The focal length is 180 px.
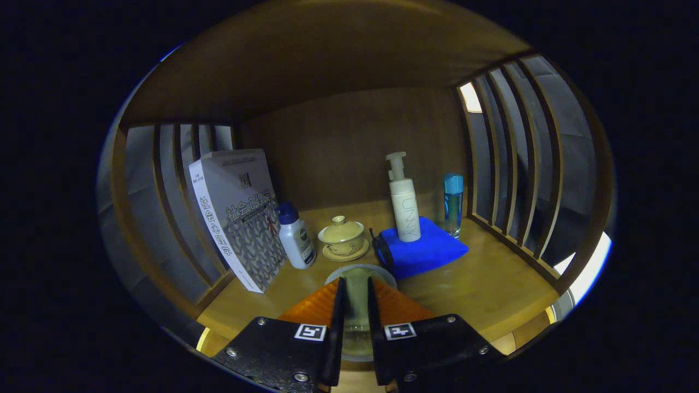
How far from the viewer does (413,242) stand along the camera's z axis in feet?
0.99

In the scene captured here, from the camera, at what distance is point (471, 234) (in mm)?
307

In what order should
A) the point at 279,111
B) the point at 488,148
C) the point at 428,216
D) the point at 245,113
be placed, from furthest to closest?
the point at 428,216 → the point at 279,111 → the point at 245,113 → the point at 488,148

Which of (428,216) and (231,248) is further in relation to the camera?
(428,216)

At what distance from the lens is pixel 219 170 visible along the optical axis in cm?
19.0

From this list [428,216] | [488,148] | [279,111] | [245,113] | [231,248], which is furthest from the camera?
[428,216]

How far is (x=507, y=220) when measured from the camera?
225 millimetres

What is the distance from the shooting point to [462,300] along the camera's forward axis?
164mm

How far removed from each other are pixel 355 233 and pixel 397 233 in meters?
0.10

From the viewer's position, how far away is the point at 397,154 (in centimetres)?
27.8

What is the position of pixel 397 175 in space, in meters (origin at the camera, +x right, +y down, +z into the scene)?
(0.075, -0.056, 0.301)

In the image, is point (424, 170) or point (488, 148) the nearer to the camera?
point (488, 148)

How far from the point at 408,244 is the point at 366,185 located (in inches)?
6.52

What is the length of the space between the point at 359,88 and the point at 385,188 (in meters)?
0.25

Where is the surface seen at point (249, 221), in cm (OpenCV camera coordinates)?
(-16.4, 3.2, 24.6)

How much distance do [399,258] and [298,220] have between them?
0.587 ft

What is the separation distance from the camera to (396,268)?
0.25m

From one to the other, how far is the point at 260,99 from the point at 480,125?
0.42 meters

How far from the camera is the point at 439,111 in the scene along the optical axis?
0.30 m

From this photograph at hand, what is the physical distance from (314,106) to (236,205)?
0.27m

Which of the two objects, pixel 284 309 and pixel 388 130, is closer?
pixel 284 309

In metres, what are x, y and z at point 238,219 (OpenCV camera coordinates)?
(-0.168, 0.027, 0.221)

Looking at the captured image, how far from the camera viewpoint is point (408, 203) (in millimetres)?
298
